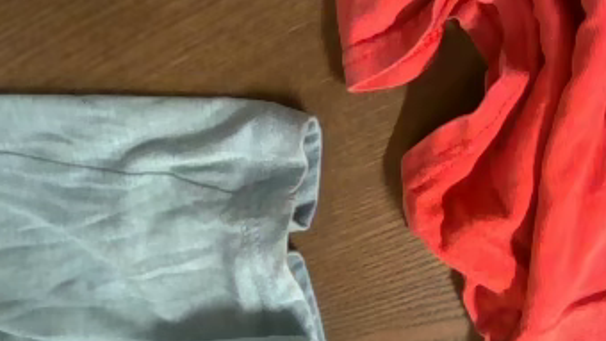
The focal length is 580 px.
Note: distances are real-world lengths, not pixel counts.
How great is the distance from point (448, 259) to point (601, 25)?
10.3cm

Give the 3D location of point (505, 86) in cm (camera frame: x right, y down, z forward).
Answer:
(7.2, -3.0, 20.8)

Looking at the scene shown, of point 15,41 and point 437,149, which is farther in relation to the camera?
point 15,41

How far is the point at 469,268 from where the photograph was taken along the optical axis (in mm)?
237

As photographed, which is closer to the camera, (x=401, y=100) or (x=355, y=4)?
(x=355, y=4)

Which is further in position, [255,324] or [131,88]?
[255,324]

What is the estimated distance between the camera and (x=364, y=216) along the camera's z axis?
253 mm

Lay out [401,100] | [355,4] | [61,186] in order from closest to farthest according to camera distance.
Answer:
[355,4], [401,100], [61,186]

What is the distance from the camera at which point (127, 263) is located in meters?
0.27

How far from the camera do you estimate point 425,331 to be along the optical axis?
0.26m

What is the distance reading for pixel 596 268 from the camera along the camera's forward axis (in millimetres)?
239

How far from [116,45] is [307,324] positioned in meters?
0.15

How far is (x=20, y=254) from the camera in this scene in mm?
272

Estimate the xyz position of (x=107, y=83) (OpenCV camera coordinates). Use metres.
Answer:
(-0.085, -0.038, 0.249)

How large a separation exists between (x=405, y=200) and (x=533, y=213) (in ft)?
0.16

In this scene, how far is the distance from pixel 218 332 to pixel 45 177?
0.354ft

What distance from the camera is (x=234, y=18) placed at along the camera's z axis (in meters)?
0.24

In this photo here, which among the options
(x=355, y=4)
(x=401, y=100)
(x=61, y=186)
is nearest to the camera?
(x=355, y=4)

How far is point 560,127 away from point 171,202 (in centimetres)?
16.0

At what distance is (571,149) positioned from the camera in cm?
20.4

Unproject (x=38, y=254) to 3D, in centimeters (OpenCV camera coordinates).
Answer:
(-12.6, 4.0, 27.1)

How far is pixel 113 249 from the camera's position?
0.27 meters

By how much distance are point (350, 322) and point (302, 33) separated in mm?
131
